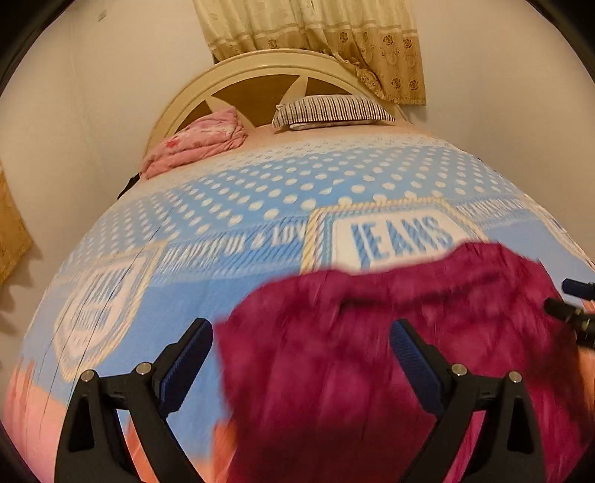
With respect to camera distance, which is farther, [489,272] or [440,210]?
[440,210]

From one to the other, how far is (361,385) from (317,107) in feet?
3.973

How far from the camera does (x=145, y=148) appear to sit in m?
1.271

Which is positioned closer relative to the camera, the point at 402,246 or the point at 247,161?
the point at 402,246

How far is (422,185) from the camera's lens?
18.19 inches

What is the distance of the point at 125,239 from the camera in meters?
0.492

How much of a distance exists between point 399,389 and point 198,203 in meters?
0.577

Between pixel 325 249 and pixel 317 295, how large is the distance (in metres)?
0.116

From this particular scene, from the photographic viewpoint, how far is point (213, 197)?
559mm

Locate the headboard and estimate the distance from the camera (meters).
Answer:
[257, 71], 1.046 meters

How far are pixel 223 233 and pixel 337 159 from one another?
1.362 ft

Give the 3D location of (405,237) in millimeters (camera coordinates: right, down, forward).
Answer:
(168, -30, 331)

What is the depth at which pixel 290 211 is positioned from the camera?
1.426ft

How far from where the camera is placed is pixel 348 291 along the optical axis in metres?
0.238

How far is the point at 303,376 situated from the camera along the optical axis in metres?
0.179

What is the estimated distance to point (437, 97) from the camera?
114.6cm

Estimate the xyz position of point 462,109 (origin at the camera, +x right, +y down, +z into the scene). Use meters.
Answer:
(1.275, -1.146, 1.154)

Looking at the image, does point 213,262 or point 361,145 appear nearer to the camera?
point 213,262
